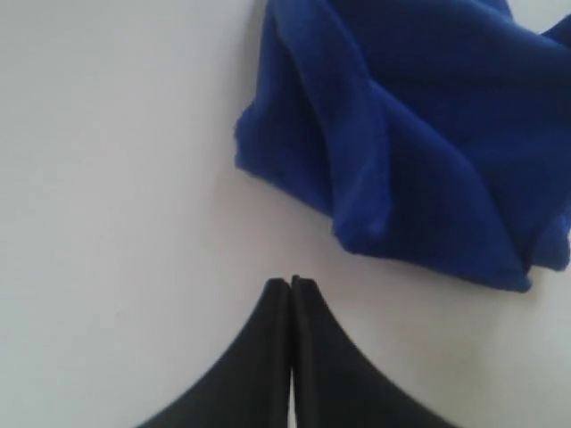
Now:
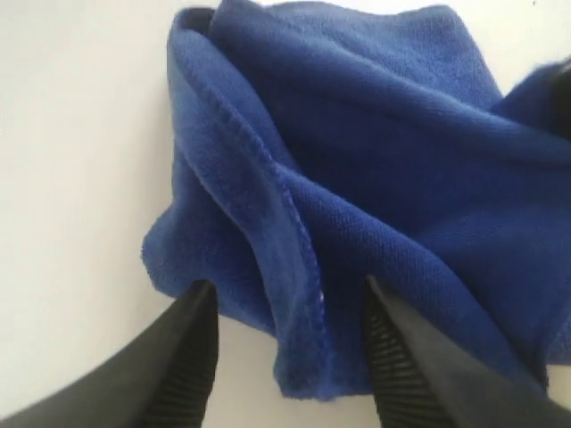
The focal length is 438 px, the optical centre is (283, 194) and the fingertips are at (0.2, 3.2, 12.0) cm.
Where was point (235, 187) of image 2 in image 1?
[327, 83]
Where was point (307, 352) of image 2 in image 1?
[370, 206]
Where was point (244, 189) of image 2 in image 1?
[331, 86]
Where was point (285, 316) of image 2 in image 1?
[350, 185]
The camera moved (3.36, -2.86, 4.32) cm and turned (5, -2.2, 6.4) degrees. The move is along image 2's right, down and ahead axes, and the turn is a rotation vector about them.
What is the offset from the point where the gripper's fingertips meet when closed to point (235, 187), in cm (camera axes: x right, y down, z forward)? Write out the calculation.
Match in image 1: (327, 83)
Lens distortion: small
Corrected for the turn = (327, 83) rotated by (-5, 2.2, -6.4) degrees = (333, 117)
Shift in x = 333 − 235 = 98 px
Pixels from centre = 333 − 283 = 50 px
Depth = (focal length × move right − pixels from centre × move ahead) ÷ shift = (438 × 3.36 − 50 × 4.32) ÷ 98 = (1471.68 − 216) ÷ 98 = 1255.68 ÷ 98 = 12.8 cm
Right of the camera = (x − centre x) × depth ÷ focal length = (235 − 283) × 12.8 ÷ 438 = -1.4 cm
Down from the camera = (y − centre y) × depth ÷ focal length = (187 − 194) × 12.8 ÷ 438 = -0.2 cm
Offset = (right, down, depth) − fingertips = (-1.4, -0.2, 12.8) − (0.2, 3.2, 12.0) = (-1.6, -3.4, 0.8) cm
If I closed now, would that point be between the fingertips? no
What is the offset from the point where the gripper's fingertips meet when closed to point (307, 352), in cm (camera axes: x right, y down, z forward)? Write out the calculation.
Match in image 1: (370, 206)
Lens distortion: small
Corrected for the turn = (370, 206) rotated by (-5, 2.2, -6.4) degrees = (391, 234)
Shift in y = 234 − 352 = -118 px
Pixels from centre = 234 − 194 = 40 px
Depth = (focal length × move down − pixels from centre × move ahead) ÷ shift = (438 × (-2.86) − 40 × 4.32) ÷ (-118) = (-1252.68 − 172.8) ÷ (-118) = -1425.48 ÷ (-118) = 12.1 cm
Right of the camera = (x − centre x) × depth ÷ focal length = (307 − 283) × 12.1 ÷ 438 = 0.7 cm
Down from the camera = (y − centre y) × depth ÷ focal length = (352 − 194) × 12.1 ÷ 438 = 4.4 cm
Offset = (right, down, depth) − fingertips = (0.7, 4.4, 12.1) − (0.2, 3.2, 12.0) = (0.5, 1.2, 0.1) cm
If I closed now, would that point be between the fingertips? maybe
